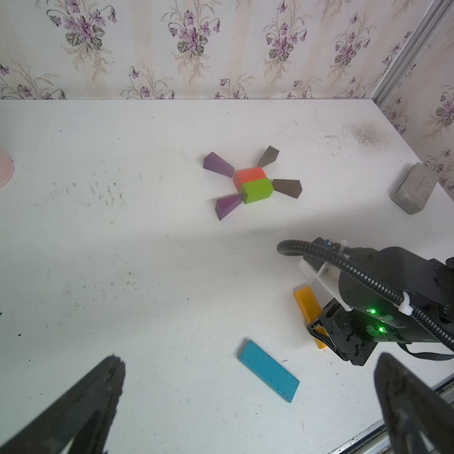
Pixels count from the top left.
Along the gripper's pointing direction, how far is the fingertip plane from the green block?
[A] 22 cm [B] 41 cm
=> [B]
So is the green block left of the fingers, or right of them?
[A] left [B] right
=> [B]
